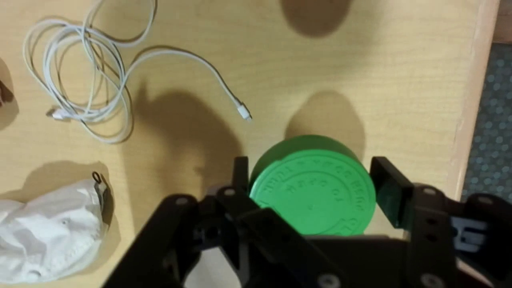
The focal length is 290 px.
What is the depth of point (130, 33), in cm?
35.8
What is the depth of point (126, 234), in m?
0.446
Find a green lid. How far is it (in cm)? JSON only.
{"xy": [312, 182], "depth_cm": 14.9}
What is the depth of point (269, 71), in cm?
34.6
